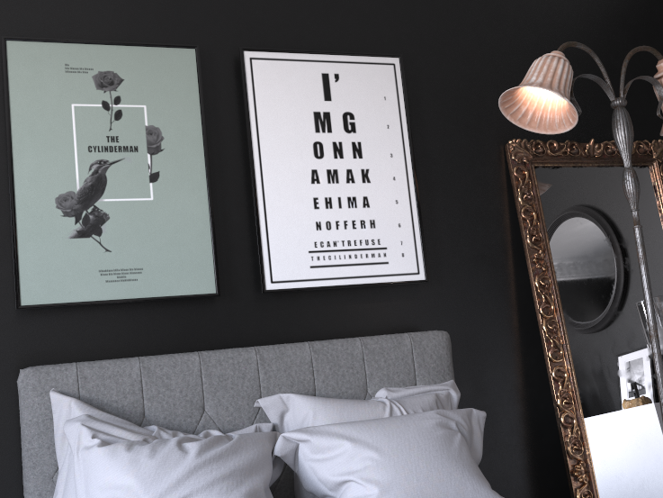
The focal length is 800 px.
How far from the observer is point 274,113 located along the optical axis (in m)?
3.48

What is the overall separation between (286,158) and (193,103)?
0.46m

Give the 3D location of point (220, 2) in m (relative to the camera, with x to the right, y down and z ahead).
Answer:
(-0.49, -1.09, 3.53)

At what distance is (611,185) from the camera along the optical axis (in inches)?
162

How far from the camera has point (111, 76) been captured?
3.24 meters

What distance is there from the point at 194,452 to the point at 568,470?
1872mm

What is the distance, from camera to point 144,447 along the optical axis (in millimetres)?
2549

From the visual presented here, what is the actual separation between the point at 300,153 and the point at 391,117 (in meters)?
0.50

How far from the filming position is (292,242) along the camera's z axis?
341 centimetres

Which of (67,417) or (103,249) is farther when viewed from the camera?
(103,249)

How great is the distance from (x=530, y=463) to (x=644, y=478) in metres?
0.53

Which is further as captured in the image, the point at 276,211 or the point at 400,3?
the point at 400,3

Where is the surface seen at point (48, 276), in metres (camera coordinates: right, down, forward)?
(-1.09, 0.11, 3.02)

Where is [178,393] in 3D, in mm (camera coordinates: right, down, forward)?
(-582, 551, 3004)

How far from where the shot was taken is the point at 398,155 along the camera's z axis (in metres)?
3.68

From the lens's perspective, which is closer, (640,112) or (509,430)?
(509,430)

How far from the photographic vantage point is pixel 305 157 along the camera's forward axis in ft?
11.5

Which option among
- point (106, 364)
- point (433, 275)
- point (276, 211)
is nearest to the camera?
point (106, 364)

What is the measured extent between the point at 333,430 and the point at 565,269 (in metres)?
1.64

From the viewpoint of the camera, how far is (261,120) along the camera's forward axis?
11.3 feet

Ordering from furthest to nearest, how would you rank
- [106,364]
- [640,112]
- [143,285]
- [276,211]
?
[640,112]
[276,211]
[143,285]
[106,364]

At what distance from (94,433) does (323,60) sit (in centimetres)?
192

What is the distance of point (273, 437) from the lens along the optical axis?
2860 mm
